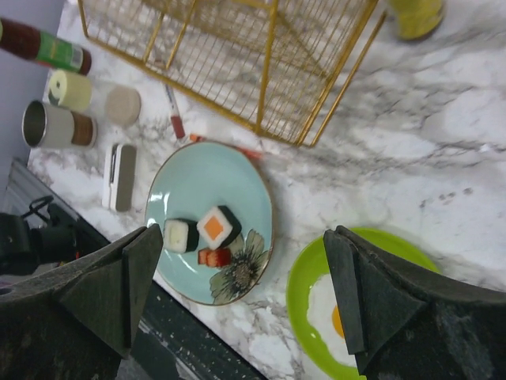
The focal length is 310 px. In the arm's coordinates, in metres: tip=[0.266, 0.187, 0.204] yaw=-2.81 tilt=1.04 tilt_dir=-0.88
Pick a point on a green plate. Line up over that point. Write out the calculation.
Green plate: pixel (311, 264)
Going straight down, the gripper lands at: (346, 222)
Error right in the picture ≈ -0.035 m
Error up in the picture ≈ -0.042 m
Picture right, in the arm's axes = (cos(yaw), sin(yaw)) = (cos(-2.81), sin(-2.81)) = (-0.946, -0.326)
Picture up, in the arm's axes = (-sin(yaw), cos(yaw)) = (0.326, -0.946)
Move = error right * picture right + error up * picture up = -0.035 * (-0.946, -0.326) + (-0.042) * (0.326, -0.946) = (0.019, 0.051) m
Goal = tip + move = (0.266, 0.187) + (0.019, 0.051) = (0.285, 0.238) m
Distance to move = sqrt(0.019^2 + 0.051^2) = 0.054 m
Lined up to begin with (within 0.02 m)? 0.054 >= 0.02, so no
